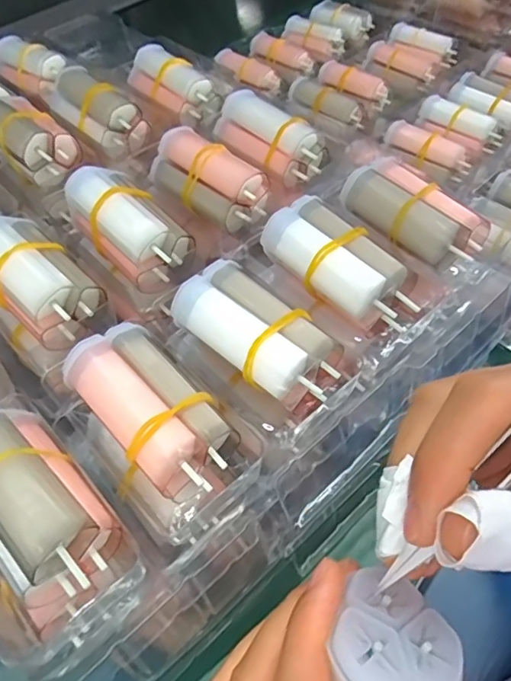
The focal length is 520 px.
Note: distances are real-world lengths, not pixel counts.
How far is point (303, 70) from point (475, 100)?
0.16 metres

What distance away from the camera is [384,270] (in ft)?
0.71

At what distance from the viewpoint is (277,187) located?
283 mm

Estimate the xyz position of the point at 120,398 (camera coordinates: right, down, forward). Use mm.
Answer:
(-48, 21, 184)

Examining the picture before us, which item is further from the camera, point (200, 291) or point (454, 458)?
point (200, 291)

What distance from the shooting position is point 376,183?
24.8cm

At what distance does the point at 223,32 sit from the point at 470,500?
1741mm

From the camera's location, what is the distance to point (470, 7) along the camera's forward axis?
0.50 m

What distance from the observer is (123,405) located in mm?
183

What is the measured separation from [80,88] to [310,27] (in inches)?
11.42

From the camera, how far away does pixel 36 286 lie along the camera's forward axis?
21.8cm

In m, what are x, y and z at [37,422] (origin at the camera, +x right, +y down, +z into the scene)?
(-0.083, 0.031, 0.199)

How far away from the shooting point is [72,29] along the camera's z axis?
41.3 cm

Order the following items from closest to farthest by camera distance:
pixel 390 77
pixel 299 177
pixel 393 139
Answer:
pixel 299 177
pixel 393 139
pixel 390 77

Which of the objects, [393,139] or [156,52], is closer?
[156,52]

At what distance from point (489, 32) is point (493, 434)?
1.751 ft

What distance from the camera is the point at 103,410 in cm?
18.8

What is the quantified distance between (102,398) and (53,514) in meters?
0.04

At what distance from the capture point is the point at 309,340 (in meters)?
0.20

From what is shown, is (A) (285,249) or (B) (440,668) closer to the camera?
(B) (440,668)

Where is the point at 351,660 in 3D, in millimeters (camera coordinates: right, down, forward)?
(25, 83, 134)

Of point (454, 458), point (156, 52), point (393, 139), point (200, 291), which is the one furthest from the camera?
point (393, 139)

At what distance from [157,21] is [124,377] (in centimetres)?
159.6
